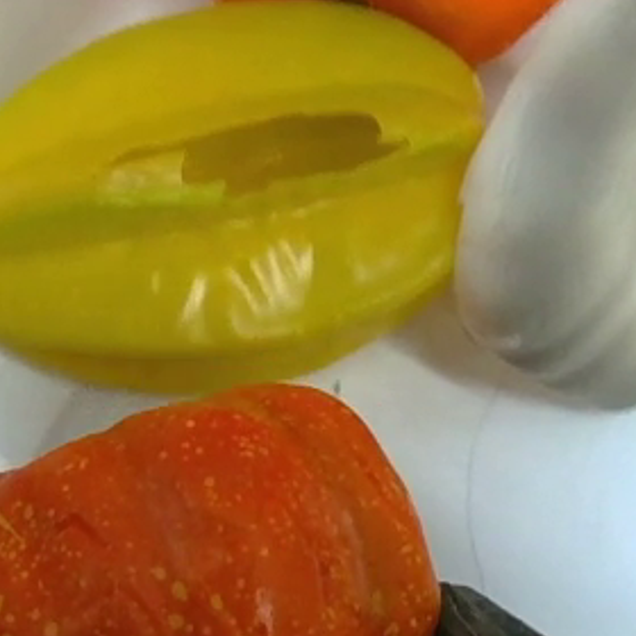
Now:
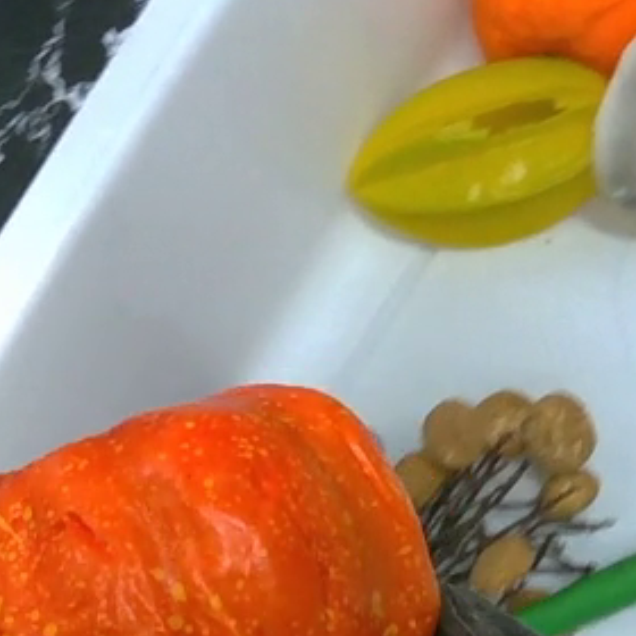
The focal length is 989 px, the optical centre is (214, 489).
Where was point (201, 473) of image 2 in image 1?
moved
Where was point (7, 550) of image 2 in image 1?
moved
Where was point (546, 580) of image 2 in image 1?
out of view
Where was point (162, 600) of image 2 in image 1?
moved
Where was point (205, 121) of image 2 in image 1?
out of view
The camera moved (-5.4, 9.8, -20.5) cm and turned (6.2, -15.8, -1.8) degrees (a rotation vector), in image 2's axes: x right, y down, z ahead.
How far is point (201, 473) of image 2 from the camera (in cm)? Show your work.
Match in image 1: it moved, so can't triangulate
Depth by eye ≈ 10.8 cm
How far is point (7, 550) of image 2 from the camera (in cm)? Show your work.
Match in image 1: it moved, so can't triangulate
Depth by eye ≈ 10.9 cm
